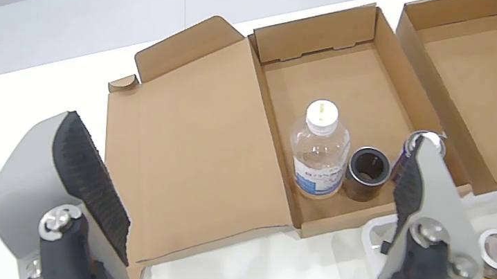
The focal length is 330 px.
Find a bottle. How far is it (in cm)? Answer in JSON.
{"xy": [321, 139], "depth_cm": 33.3}
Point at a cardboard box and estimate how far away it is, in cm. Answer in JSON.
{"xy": [198, 149], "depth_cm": 47.5}
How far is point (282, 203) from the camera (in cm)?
39.7
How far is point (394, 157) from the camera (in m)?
0.476
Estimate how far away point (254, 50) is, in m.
0.552
